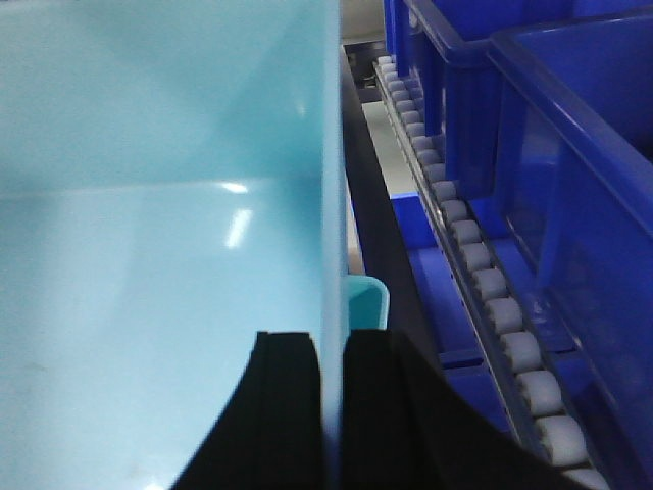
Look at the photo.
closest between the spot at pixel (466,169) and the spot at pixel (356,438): The spot at pixel (356,438)
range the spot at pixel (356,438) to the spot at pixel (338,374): 1.6 centimeters
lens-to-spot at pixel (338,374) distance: 9.2 centimeters
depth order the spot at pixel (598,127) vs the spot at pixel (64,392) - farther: The spot at pixel (598,127)
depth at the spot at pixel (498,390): 43.4 centimeters
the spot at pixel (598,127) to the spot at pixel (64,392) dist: 30.5 centimeters
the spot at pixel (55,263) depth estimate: 23.1 centimeters
